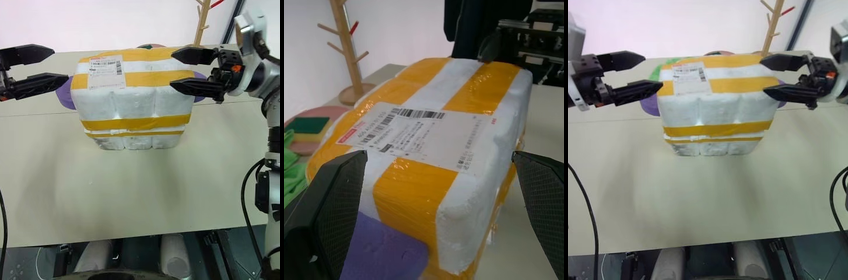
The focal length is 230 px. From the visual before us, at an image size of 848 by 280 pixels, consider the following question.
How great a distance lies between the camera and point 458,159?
166mm

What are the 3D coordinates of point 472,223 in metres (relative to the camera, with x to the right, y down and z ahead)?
(0.031, 0.054, 0.149)

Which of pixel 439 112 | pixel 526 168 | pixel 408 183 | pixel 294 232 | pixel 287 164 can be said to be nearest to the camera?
pixel 294 232

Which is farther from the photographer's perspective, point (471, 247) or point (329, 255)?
point (471, 247)

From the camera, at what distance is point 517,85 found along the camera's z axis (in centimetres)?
24.5

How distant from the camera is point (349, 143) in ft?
0.63

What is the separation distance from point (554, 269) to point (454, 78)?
0.745ft

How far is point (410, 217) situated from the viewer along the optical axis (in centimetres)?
15.0

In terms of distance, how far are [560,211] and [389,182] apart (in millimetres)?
107

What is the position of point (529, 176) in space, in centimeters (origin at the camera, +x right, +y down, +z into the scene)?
(4.1, 1.4, 9.1)

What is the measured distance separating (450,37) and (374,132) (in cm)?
83.7

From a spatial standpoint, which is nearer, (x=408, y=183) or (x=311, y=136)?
(x=408, y=183)

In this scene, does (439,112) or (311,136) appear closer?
(439,112)

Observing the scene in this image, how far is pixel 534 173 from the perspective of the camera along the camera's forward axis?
0.09 metres

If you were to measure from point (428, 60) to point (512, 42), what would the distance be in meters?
0.11

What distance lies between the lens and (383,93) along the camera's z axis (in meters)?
0.26

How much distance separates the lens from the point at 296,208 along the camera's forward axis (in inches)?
2.38

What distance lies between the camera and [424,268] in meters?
0.16

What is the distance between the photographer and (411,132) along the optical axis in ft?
0.65

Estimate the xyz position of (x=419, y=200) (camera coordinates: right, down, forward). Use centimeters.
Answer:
(-0.3, 3.8, 14.4)

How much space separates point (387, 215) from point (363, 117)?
0.348 feet

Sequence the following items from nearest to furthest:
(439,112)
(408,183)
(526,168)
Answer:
1. (526,168)
2. (408,183)
3. (439,112)

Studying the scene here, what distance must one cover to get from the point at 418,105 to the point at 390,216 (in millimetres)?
116
